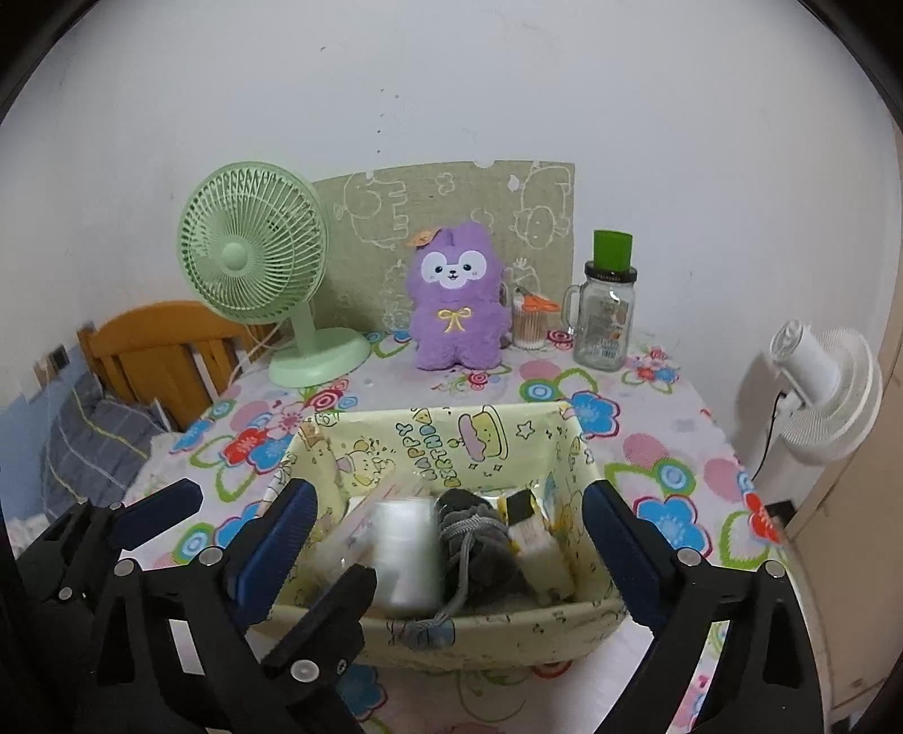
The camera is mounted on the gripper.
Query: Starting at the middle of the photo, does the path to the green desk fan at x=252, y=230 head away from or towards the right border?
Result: Away from.
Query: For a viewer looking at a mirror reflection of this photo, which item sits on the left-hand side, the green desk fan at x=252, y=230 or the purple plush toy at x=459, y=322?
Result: The purple plush toy.
